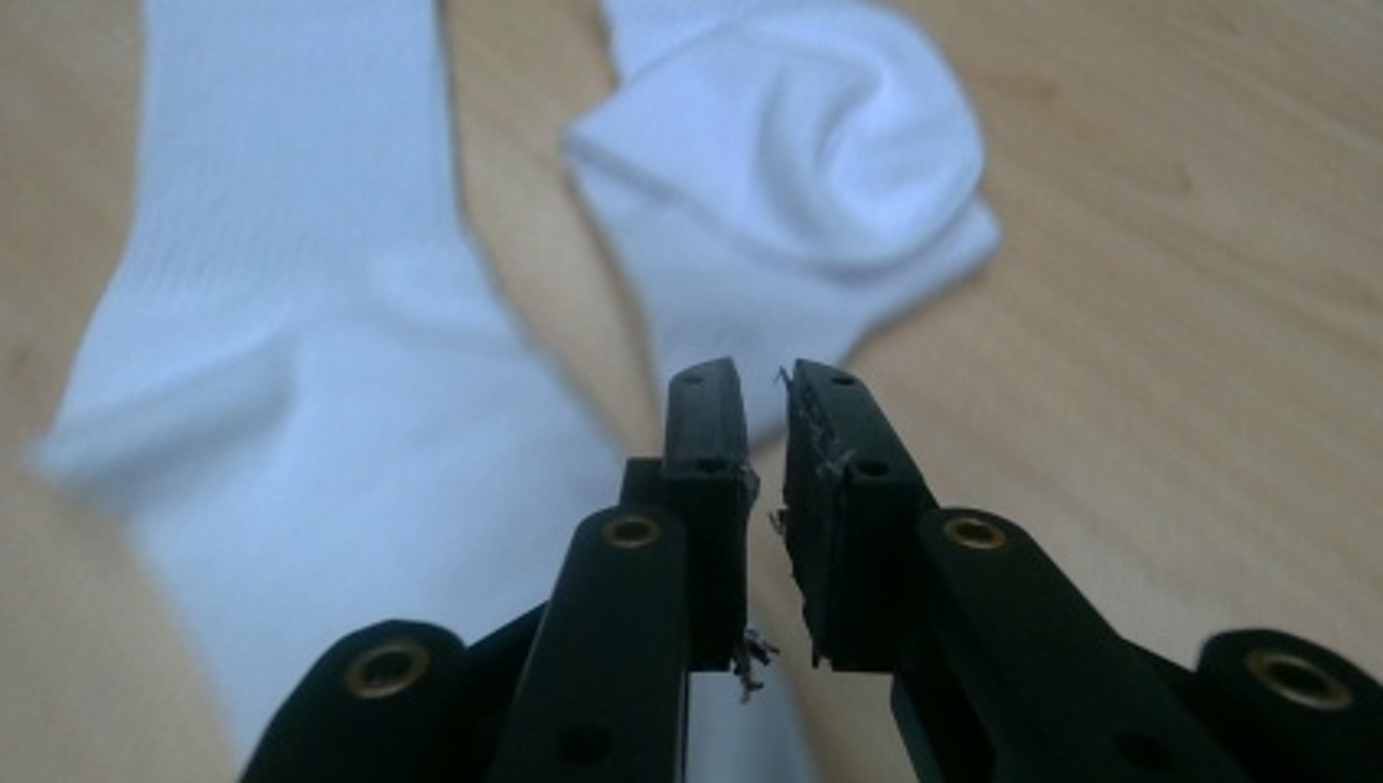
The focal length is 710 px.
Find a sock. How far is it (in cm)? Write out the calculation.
Position in the image: (774, 158)
Edges: (615, 248), (965, 94)
Size in the image = sqrt((965 - 615)**2 + (248 - 94)**2) = 382 px
True size ~ 8.8 cm
Depth = focal length * true size / size in the image = 710 * 8.8 / 382 = 16.4 cm
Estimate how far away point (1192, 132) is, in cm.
19.0
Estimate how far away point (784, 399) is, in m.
0.14
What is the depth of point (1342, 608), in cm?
14.1
